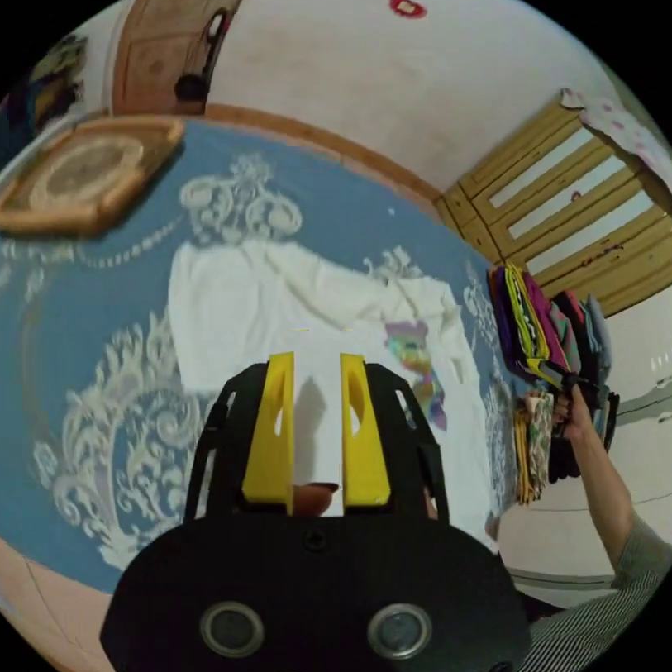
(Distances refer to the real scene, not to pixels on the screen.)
The Euclidean distance from the spot at pixel [506, 259] to the spot at pixel [365, 230] measures 213.0 centimeters.
Along the camera's viewing axis, the spot at pixel [506, 259] is 194.8 centimeters out.
The estimated depth of the spot at pixel [148, 374] from the camera is 28.5 centimeters.
The spot at pixel [365, 230] and the spot at pixel [382, 312] differ in depth, and the closer of them is the spot at pixel [382, 312].
